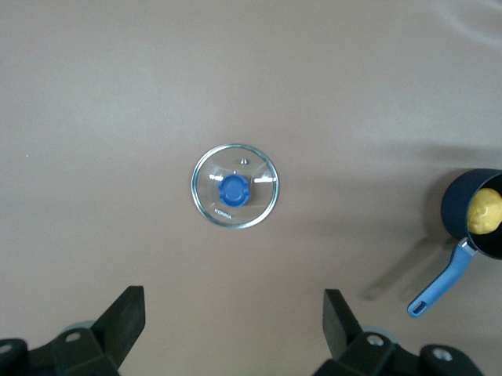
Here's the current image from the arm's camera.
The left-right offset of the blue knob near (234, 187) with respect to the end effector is 2.6 cm left.
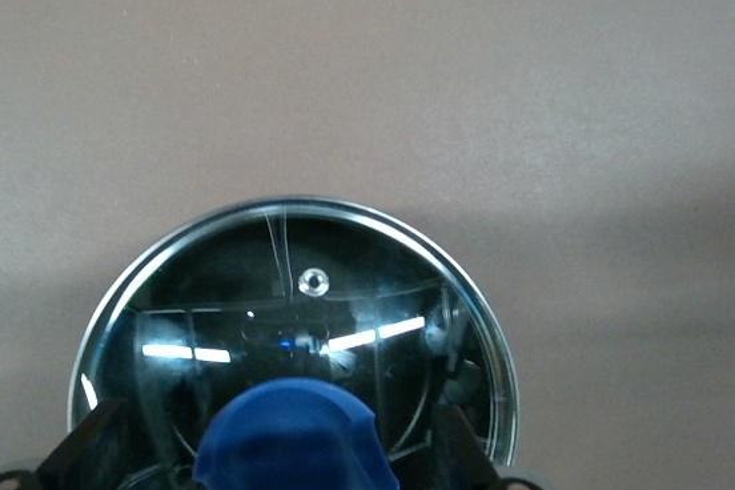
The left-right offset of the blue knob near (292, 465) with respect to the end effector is 0.4 cm right.
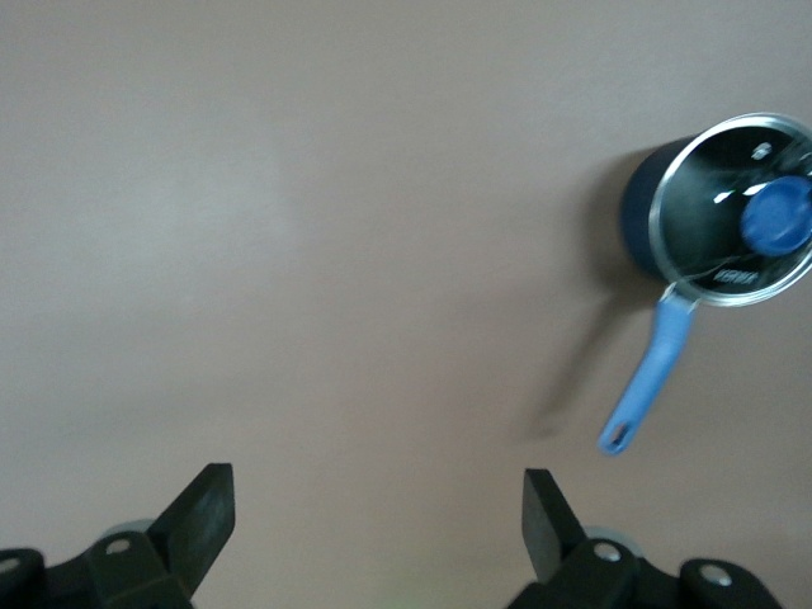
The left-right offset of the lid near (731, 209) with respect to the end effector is 30.5 cm right.
